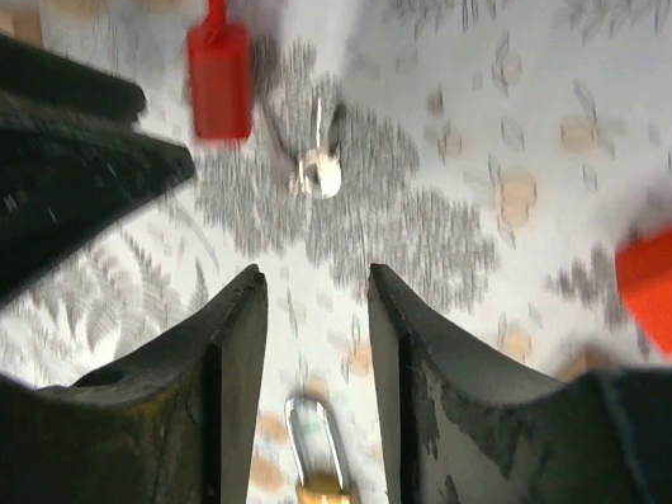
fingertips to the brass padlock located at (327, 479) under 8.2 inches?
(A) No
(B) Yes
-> (B) Yes
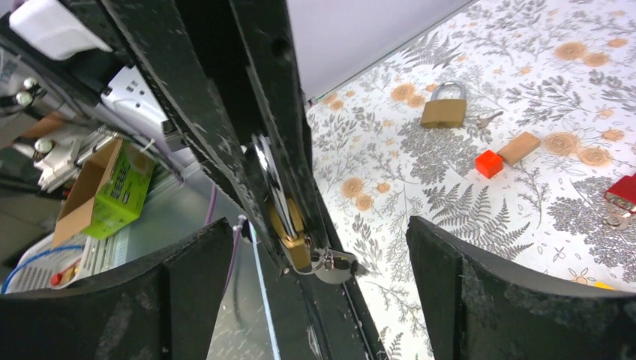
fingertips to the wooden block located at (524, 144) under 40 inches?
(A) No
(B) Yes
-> (B) Yes
